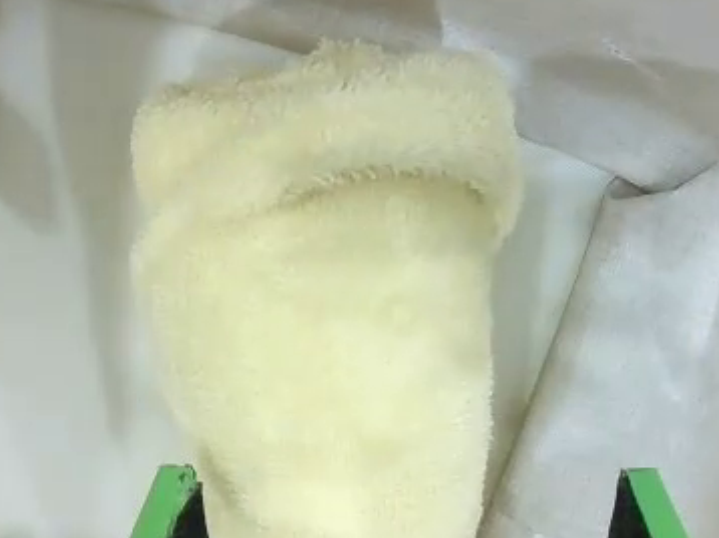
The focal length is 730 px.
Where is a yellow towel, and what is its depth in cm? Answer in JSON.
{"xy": [330, 199], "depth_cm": 11.9}
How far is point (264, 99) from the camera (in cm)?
11.5
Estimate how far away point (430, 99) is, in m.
0.117
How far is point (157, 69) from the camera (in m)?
0.164
